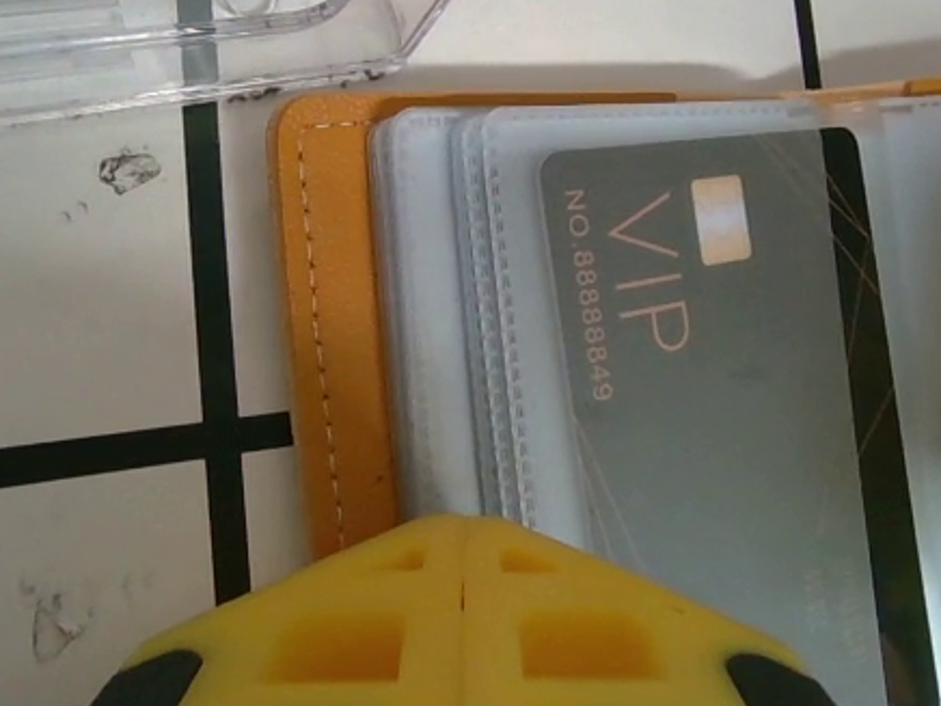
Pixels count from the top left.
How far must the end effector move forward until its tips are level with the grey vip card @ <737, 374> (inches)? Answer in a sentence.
For the fingertips to be even with the grey vip card @ <737, 374>, the arm must advance 0.8in.
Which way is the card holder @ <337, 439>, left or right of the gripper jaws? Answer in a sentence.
In the photo, the card holder @ <337, 439> is found to the left of the gripper.
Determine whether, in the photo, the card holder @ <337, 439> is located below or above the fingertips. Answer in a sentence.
In the photo, the card holder @ <337, 439> is above the fingertips.
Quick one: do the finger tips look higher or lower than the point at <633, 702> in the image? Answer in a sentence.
In the image, the finger tips appear higher than the point at <633, 702>.
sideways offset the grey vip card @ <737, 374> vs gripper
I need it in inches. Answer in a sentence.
The horizontal offset in the image from the tool tip to the grey vip card @ <737, 374> is 1.4in right.
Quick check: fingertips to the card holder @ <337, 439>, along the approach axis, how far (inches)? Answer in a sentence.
The card holder @ <337, 439> lies ahead of the gripper tips, along the gripper axis, by 0.2in.
